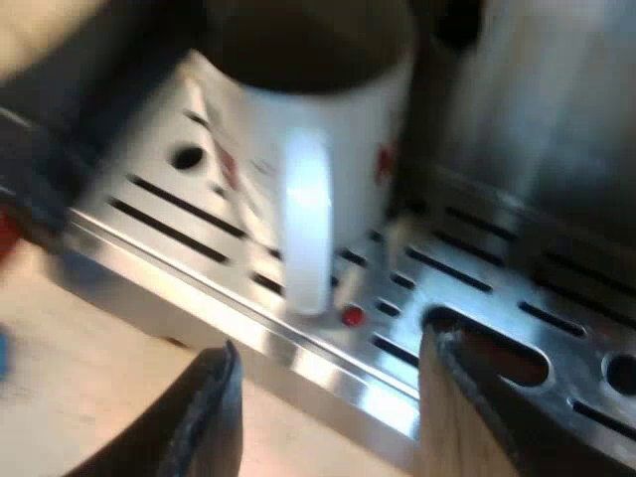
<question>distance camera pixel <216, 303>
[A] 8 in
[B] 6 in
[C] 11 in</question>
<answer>C</answer>
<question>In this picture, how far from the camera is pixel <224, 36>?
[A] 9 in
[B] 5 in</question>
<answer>A</answer>
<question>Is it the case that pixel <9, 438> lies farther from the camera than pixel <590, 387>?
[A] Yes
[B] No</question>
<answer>A</answer>
